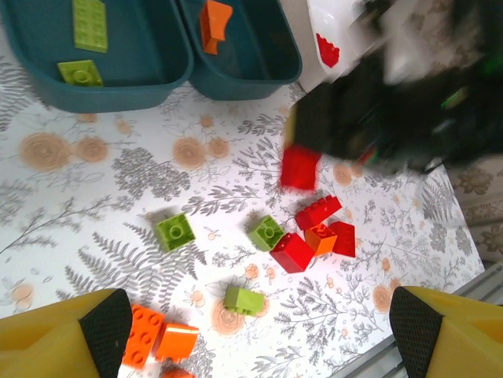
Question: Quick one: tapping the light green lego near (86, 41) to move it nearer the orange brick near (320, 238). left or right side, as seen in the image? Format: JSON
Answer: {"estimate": "left"}

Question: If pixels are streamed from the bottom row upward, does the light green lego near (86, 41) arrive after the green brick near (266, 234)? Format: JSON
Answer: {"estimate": "yes"}

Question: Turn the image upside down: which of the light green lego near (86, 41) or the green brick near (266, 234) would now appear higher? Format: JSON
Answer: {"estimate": "the green brick"}

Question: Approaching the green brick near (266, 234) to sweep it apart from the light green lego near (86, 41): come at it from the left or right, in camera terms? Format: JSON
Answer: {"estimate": "left"}

